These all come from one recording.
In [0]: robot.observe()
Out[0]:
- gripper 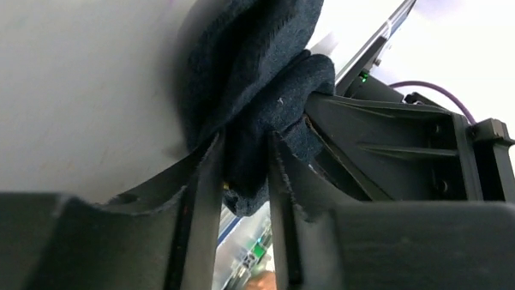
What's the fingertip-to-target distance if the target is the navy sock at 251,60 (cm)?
Measured from the fingertips, the navy sock at 251,60 is 5.2 centimetres away.
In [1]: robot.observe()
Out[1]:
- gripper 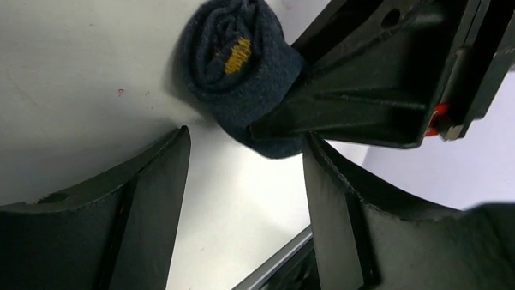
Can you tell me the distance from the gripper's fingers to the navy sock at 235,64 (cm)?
The distance from the fingertips to the navy sock at 235,64 is 3.9 centimetres.
